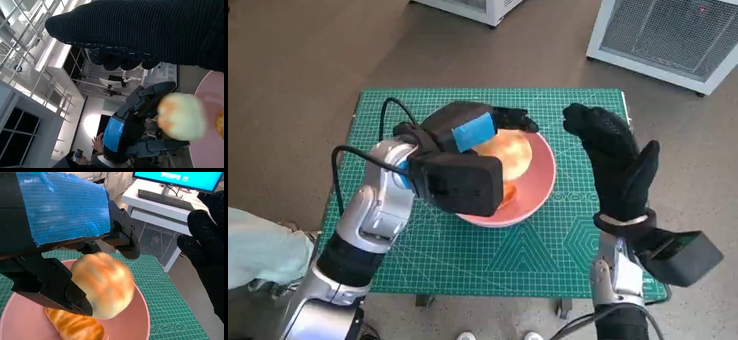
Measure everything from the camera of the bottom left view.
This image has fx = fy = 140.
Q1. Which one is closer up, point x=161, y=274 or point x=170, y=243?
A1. point x=161, y=274

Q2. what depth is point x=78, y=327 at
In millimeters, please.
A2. 200

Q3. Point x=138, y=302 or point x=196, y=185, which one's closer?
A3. point x=138, y=302

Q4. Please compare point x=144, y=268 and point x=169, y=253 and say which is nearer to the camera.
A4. point x=144, y=268

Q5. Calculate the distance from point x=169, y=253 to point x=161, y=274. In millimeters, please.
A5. 836

